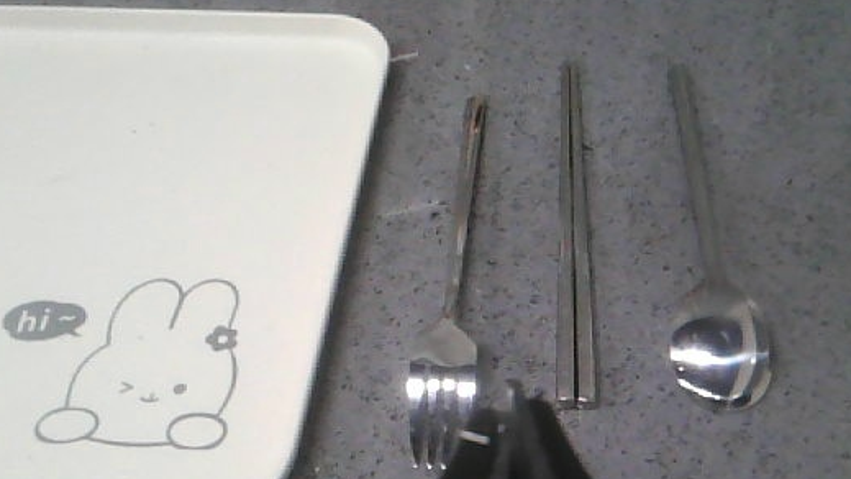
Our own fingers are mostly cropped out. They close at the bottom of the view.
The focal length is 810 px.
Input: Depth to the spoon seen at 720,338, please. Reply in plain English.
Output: In this image, the depth of the spoon seen at 720,338 is roughly 30.0 centimetres.
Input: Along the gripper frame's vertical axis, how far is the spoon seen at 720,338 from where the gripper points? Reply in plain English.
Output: In the gripper's frame, the vertical correction needed to align with the spoon seen at 720,338 is 6.7 centimetres down.
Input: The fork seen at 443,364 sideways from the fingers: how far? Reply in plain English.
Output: The horizontal offset in the image from the tool tip to the fork seen at 443,364 is 2.4 centimetres left.
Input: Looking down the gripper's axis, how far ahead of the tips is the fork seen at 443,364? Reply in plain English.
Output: Ignoring sideways offset, the fork seen at 443,364 is ahead of the fingertips along the approach axis by 16.4 centimetres.
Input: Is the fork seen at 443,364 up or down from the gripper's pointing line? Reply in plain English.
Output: For pointing at the fork seen at 443,364, the required vertical shift in the end effector's frame is down.
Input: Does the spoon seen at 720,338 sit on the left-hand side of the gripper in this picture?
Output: no
